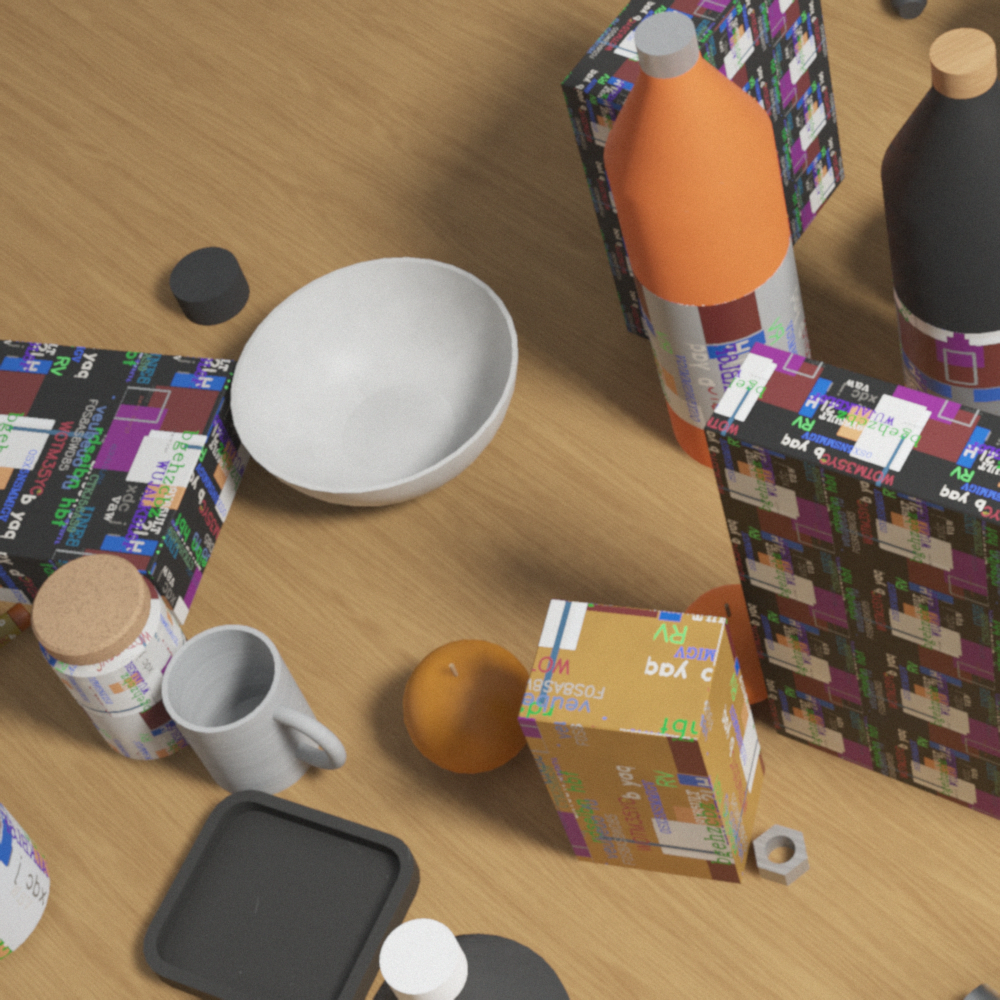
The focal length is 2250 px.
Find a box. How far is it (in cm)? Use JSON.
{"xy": [645, 738], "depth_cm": 105.9}
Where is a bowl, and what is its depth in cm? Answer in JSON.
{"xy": [377, 381], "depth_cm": 141.5}
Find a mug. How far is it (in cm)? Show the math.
Pixel: (230, 691)
Edge pixels: (193, 637), (293, 783)
Size in pixels = sqrt((293 - 193)^2 + (783 - 637)^2) = 177 px
Real size: about 10.0 cm
Depth = focal length * real size / size in pixels = 2250 * 10.0 / 177 = 127.1 cm
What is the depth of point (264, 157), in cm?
156.1
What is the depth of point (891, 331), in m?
1.36
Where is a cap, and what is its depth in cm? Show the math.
Pixel: (209, 286)
Edge pixels: (192, 251), (228, 320)
Size in pixels = sqrt((228 - 192)^2 + (320 - 251)^2) = 78 px
Real size: about 5.4 cm
Depth = focal length * real size / size in pixels = 2250 * 5.4 / 78 = 155.8 cm
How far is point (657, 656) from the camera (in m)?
1.08
